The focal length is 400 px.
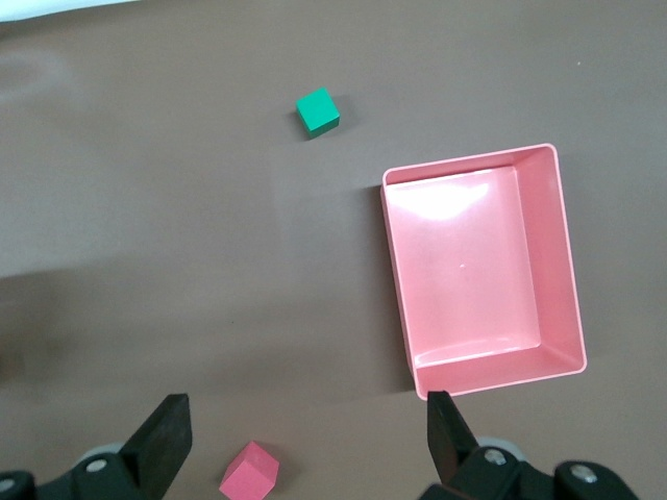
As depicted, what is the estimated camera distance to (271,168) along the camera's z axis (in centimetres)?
63.5

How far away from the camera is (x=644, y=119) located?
64.1cm

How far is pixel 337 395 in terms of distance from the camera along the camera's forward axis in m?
0.65

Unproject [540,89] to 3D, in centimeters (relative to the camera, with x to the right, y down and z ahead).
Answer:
(32.5, -25.9, 63.6)

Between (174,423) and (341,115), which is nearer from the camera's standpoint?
(174,423)

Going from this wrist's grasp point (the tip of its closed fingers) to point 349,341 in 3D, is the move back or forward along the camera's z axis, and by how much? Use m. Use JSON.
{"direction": "forward", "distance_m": 0.485}

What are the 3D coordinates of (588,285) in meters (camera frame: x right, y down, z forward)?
(0.411, 0.056, 0.651)

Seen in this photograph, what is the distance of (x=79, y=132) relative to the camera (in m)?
0.63

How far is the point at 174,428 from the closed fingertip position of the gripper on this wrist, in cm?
5.2

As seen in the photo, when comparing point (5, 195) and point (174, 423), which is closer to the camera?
point (174, 423)

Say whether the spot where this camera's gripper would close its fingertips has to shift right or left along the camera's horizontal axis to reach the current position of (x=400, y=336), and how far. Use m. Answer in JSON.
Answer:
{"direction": "right", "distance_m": 0.115}

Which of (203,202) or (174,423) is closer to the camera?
(174,423)

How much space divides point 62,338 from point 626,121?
970 mm

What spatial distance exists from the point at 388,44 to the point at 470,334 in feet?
1.58

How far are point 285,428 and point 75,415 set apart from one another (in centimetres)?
33.9

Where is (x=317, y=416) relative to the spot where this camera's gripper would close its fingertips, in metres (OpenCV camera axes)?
(-0.020, 0.208, 0.489)

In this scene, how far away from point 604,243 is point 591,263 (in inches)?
1.53

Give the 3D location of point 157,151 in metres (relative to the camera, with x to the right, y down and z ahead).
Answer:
(-0.280, -0.157, 0.630)

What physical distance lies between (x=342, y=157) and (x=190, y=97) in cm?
25.6

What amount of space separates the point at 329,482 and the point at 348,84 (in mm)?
644

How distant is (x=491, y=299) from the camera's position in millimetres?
650

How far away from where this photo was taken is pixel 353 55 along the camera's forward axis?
2.065ft

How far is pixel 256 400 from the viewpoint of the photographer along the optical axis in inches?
25.60

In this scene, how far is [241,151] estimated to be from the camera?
63.3cm

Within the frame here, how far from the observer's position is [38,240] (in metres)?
0.63
